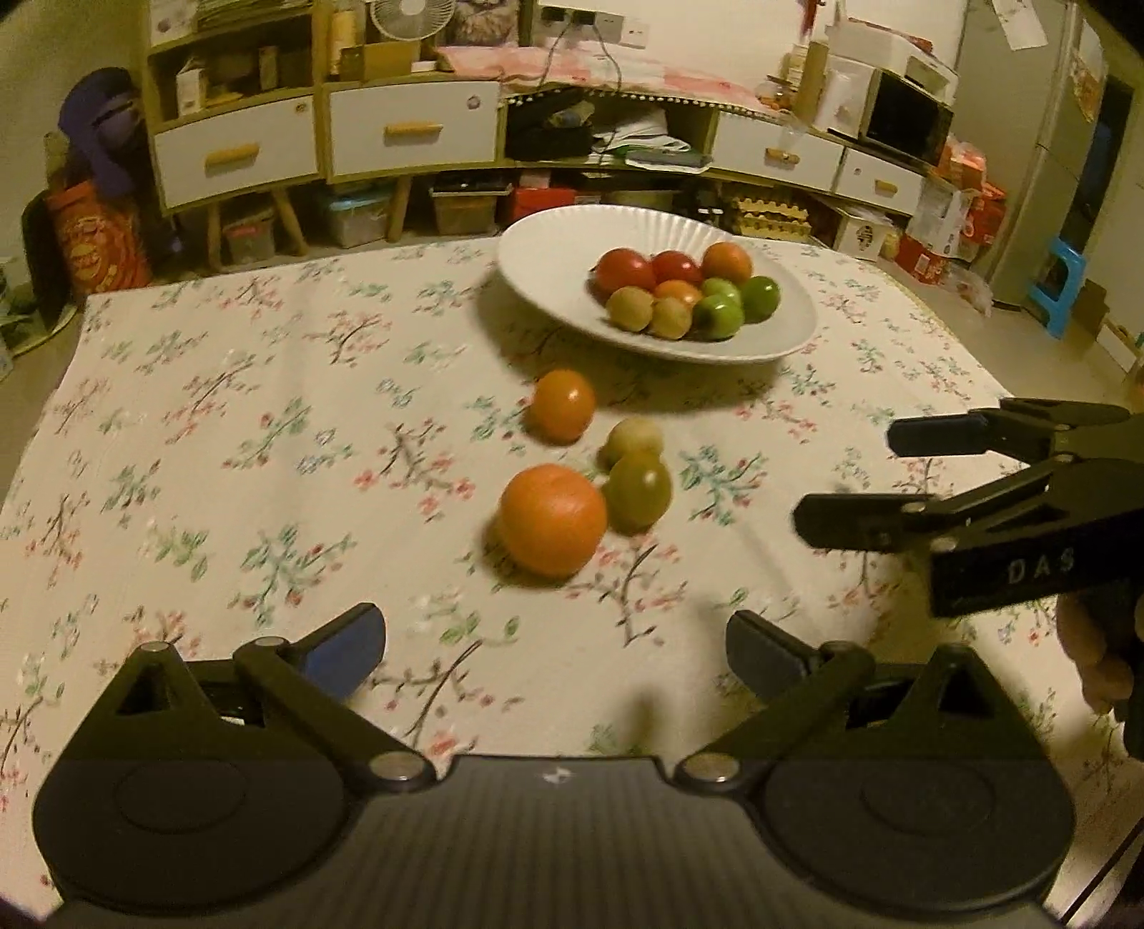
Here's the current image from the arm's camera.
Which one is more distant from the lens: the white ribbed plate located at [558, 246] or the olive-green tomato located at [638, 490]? white ribbed plate
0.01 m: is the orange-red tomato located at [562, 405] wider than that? Yes.
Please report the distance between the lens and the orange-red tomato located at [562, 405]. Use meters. 0.244
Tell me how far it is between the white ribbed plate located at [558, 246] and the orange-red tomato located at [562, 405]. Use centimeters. 16.2
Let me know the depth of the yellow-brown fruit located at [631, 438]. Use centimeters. 23.5
